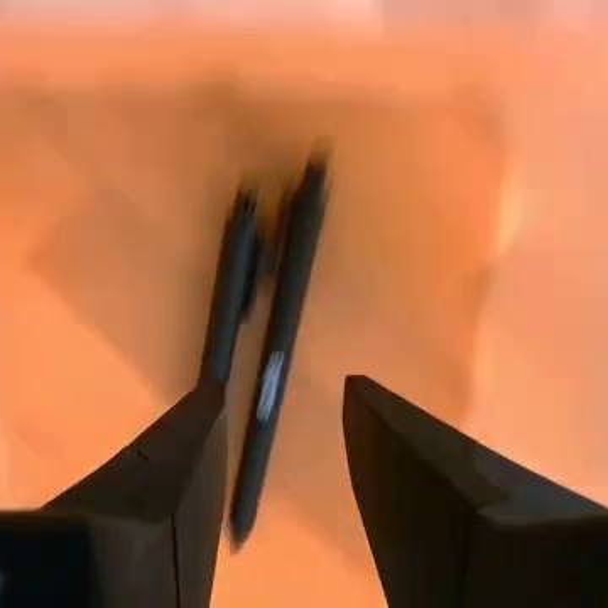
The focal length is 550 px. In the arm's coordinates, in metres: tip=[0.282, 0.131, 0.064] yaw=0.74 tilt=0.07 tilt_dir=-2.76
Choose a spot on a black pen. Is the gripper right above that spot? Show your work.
Black pen: at (309, 196)
Going straight down, the gripper lands at: (284, 291)
Offset right in the picture ≈ 0.006 m
Offset up in the picture ≈ 0.029 m
Picture right, in the arm's axes = (cos(yaw), sin(yaw)) = (cos(0.74), sin(0.74)) = (0.738, 0.674)
Picture up, in the arm's axes = (-sin(yaw), cos(yaw)) = (-0.674, 0.738)
Move = offset right × picture right + offset up × picture up = 0.006 × (0.738, 0.674) + 0.029 × (-0.674, 0.738) = (-0.015, 0.025) m
Goal = tip + move = (0.282, 0.131) + (-0.015, 0.025) = (0.267, 0.156) m
Distance to move = √((-0.015)² + 0.025²) = 0.029 m
Lined up (within 0.02 m)? 0.029 ≥ 0.02, so no
